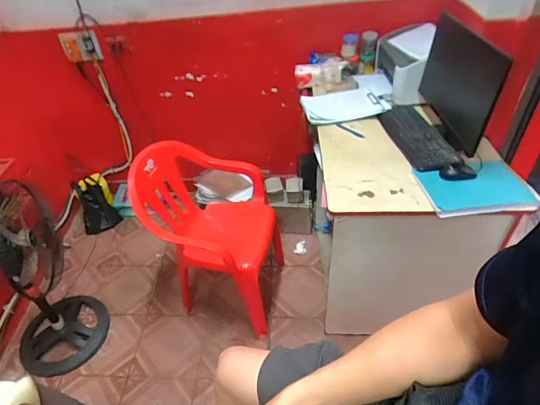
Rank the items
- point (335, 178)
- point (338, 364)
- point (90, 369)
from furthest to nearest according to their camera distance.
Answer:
point (90, 369)
point (335, 178)
point (338, 364)

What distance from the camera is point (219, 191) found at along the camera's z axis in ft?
7.10

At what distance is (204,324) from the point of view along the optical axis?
5.650 ft

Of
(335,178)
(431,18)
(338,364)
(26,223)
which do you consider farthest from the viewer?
(431,18)

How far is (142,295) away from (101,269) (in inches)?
13.74

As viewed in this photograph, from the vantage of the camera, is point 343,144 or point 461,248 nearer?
point 461,248

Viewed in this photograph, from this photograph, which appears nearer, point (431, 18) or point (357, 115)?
point (357, 115)

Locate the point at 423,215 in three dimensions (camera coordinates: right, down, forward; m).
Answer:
(0.462, 0.040, 1.149)

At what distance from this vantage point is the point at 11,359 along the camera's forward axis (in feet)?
5.47

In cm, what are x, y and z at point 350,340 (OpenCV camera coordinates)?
(35.0, 60.3, 164.1)

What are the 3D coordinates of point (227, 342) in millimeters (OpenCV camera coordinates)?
(-189, 622, 1631)

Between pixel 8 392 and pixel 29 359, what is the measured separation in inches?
56.44

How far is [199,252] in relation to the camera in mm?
1463

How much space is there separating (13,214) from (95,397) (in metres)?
0.83

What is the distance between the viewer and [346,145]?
1439 millimetres

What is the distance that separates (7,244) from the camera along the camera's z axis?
122.4cm

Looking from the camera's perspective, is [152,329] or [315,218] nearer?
[152,329]

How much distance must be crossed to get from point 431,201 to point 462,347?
761 millimetres

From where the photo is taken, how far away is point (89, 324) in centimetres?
177.5

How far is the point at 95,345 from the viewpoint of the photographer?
1.72 m

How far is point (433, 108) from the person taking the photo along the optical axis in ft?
5.04

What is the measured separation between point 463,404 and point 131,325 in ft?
5.51

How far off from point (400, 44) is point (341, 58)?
28.1cm
